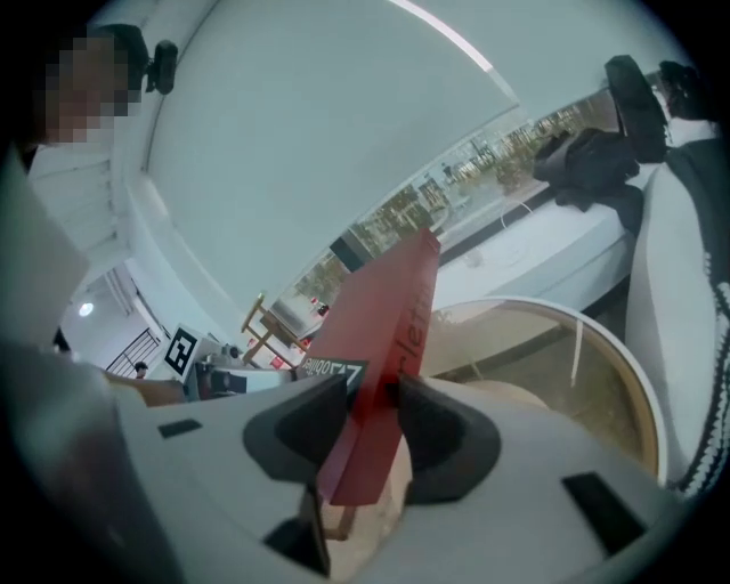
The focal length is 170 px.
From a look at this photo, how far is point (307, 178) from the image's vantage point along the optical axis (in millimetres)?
543

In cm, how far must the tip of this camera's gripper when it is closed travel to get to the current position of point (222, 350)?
23.4

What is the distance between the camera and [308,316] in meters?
1.221

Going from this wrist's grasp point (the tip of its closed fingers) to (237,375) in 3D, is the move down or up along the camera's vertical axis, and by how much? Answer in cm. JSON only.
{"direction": "down", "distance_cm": 5.3}

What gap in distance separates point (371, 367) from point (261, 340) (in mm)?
616

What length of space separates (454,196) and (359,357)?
721 mm

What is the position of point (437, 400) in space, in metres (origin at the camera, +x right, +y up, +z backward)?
(0.030, -0.051, -0.068)

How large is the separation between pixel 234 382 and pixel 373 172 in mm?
615

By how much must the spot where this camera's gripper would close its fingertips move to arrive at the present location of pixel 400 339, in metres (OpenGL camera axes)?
(0.027, 0.018, -0.008)

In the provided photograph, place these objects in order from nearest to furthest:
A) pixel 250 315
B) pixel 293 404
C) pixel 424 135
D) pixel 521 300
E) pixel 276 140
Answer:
1. pixel 293 404
2. pixel 521 300
3. pixel 424 135
4. pixel 276 140
5. pixel 250 315

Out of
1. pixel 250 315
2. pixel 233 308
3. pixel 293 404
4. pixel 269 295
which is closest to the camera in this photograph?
pixel 293 404

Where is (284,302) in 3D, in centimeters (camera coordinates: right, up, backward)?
(-64.5, -10.5, -120.8)

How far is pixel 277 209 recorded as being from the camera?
628 mm

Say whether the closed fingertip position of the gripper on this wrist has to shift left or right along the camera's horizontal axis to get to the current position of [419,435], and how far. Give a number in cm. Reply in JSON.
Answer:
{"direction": "right", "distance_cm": 3.3}

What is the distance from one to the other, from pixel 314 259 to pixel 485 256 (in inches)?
26.20

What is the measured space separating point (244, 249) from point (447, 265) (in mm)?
986

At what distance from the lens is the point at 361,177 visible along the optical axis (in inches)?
20.07

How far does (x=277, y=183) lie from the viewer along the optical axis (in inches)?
22.43

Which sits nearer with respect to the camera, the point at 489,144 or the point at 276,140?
the point at 489,144

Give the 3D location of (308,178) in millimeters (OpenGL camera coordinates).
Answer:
(-225, 397, -542)

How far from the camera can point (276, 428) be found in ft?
0.165

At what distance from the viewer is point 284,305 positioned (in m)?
1.219

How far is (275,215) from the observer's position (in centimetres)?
64.2

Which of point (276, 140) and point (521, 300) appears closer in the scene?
point (521, 300)

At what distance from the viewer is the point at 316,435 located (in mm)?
70

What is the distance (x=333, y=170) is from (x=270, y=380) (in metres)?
0.612

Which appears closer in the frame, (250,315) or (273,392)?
(273,392)
